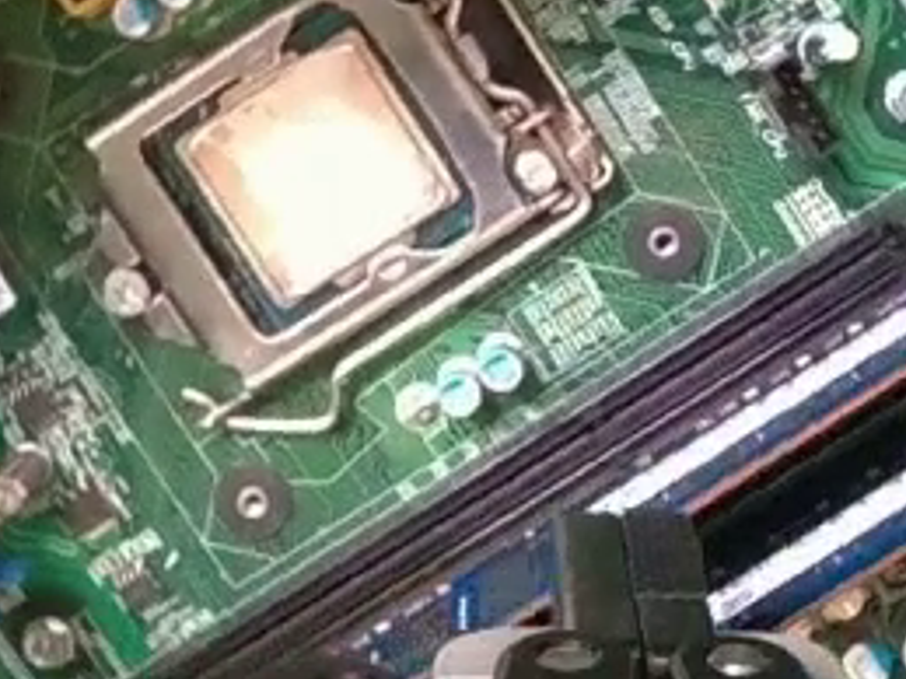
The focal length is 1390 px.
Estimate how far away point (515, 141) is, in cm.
20.9
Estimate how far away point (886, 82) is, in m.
0.210
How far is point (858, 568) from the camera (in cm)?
18.5
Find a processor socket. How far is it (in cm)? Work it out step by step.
Position in the image: (309, 187)
Edges: (159, 286), (533, 40)
Span in pixels = sqrt((533 - 159)^2 + (286 - 40)^2) = 448 px
True span ≈ 6.7 cm
Depth = focal length * true span / span in pixels = 1390 * 6.7 / 448 = 20.8 cm
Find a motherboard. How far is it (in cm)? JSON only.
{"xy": [176, 71], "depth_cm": 20.7}
